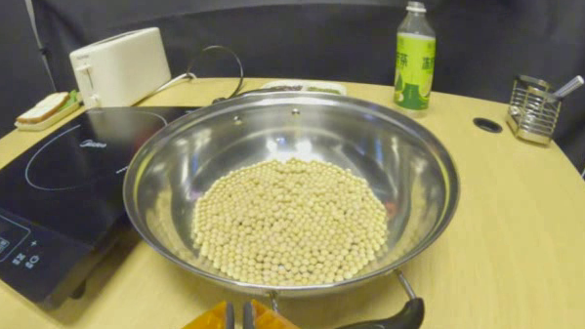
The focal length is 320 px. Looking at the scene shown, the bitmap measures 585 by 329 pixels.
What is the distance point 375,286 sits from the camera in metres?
0.218

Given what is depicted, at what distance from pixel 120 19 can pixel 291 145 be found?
73.5cm

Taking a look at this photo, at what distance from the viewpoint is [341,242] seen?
0.247 m

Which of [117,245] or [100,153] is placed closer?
[117,245]

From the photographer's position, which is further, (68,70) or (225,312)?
(68,70)

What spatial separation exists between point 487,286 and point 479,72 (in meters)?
0.670

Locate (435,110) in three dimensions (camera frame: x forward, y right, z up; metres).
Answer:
(0.526, 0.264, 0.112)

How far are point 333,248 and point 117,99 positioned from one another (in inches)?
20.05

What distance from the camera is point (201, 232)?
0.257m

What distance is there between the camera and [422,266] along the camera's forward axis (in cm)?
23.5

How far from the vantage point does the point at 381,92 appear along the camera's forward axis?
602mm

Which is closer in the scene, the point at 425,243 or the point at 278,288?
the point at 278,288

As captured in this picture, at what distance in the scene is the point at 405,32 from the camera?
43.1 centimetres

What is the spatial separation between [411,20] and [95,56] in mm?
541

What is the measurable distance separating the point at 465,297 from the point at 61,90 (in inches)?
45.20

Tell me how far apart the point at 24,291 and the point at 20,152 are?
0.416 meters

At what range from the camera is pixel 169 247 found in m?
0.200

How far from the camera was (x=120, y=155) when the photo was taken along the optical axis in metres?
0.310

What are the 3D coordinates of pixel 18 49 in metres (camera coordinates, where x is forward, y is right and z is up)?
(0.621, -0.804, 0.434)

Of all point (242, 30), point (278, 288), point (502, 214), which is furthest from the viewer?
point (242, 30)

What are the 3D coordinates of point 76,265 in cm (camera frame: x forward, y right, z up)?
(17.6, -15.3, -8.2)

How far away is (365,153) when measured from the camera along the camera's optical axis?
0.325m

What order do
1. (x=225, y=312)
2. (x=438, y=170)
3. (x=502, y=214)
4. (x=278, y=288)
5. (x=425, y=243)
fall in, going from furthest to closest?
(x=502, y=214) > (x=438, y=170) > (x=425, y=243) > (x=278, y=288) > (x=225, y=312)
